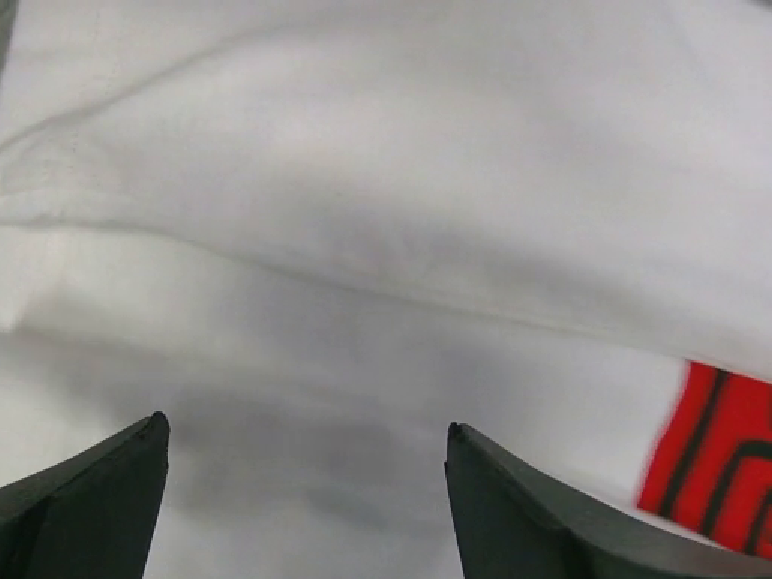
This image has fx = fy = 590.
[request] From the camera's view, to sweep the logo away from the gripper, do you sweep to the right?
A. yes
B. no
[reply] A
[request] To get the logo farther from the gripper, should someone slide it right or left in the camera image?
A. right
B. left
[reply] A
